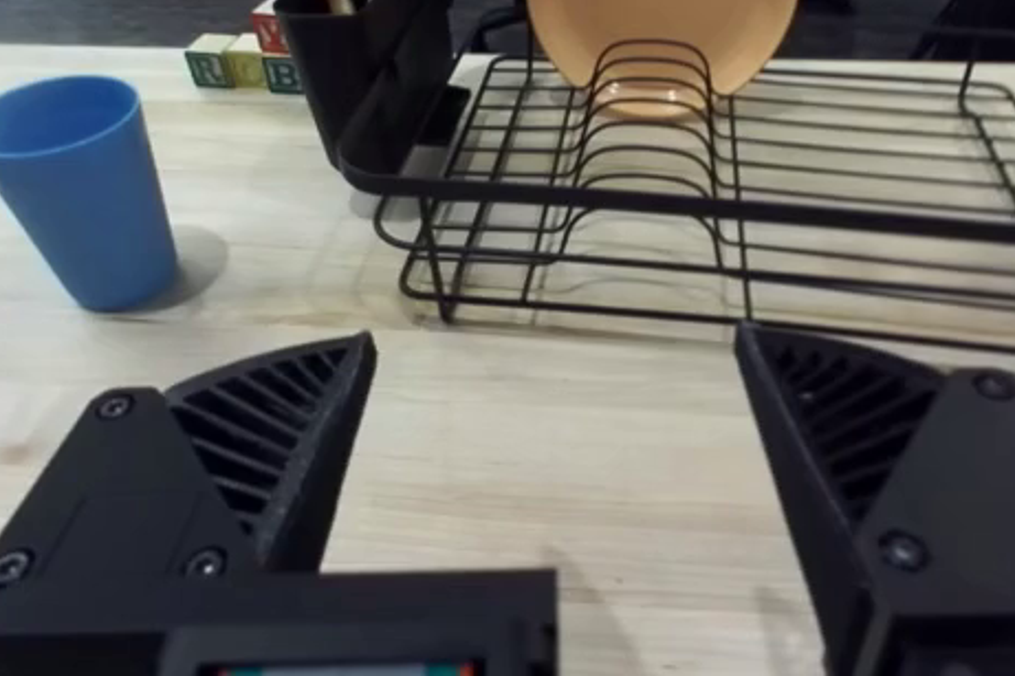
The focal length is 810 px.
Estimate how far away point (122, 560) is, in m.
0.11
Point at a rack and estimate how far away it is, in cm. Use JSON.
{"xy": [806, 166], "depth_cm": 52.0}
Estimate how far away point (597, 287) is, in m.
0.43
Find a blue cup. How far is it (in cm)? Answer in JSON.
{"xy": [102, 183], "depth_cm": 36.7}
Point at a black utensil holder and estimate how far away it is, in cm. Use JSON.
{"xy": [362, 49], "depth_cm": 39.9}
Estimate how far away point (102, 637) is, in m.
0.10
